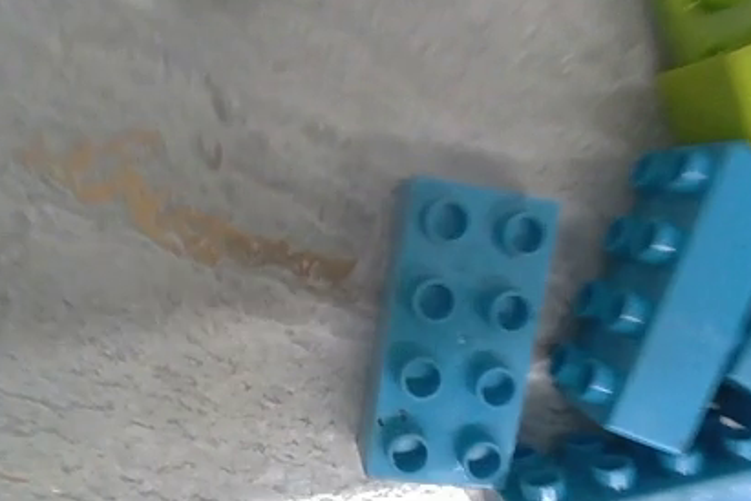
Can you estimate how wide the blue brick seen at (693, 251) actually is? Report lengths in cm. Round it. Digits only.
4
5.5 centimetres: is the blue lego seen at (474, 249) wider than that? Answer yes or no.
no
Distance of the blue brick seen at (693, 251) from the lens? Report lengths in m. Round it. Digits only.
0.14
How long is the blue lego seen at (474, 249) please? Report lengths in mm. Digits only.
62
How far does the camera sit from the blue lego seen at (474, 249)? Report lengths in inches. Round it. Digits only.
6
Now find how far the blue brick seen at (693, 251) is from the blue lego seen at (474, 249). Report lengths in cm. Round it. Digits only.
4
